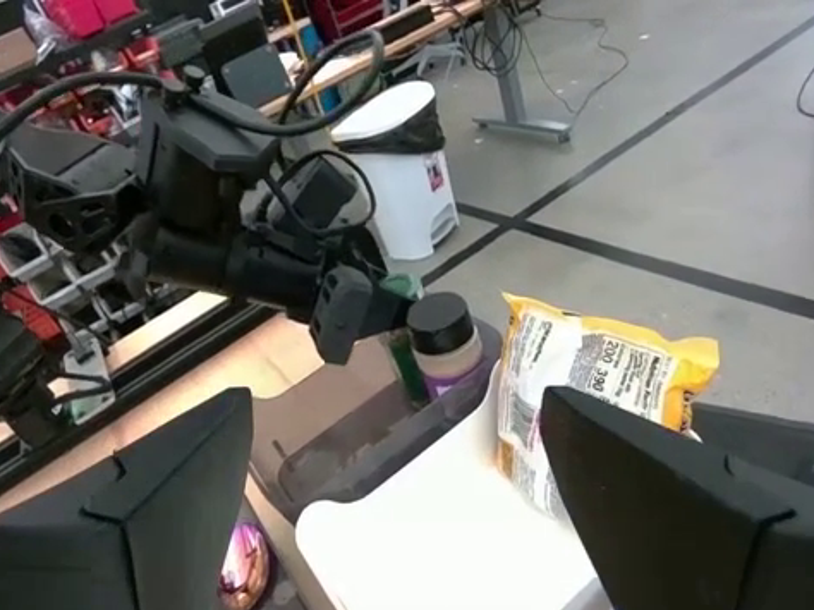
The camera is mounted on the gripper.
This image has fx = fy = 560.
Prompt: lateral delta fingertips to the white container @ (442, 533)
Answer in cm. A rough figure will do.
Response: right by 6

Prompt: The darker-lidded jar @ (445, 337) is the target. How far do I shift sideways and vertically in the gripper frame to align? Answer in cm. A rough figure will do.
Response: right by 6; down by 9

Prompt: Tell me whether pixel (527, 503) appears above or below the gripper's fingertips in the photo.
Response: below

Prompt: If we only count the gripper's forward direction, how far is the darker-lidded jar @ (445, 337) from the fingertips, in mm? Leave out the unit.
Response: 245

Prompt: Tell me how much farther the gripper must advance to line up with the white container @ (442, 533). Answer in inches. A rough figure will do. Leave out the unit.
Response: 8

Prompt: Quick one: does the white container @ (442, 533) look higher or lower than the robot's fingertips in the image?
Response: lower

